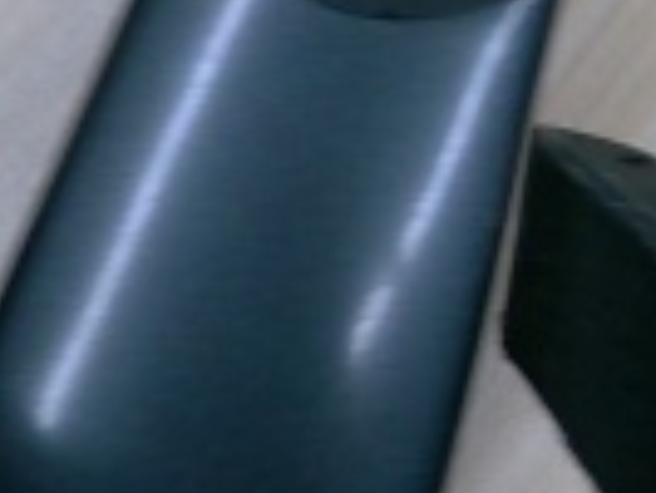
The photo places the spot at pixel 229,431 at a depth of 76 mm.
In camera coordinates, the spot at pixel 337,130 has a depth of 78 mm.
The camera is separated from the spot at pixel 150,490 by 76 mm.
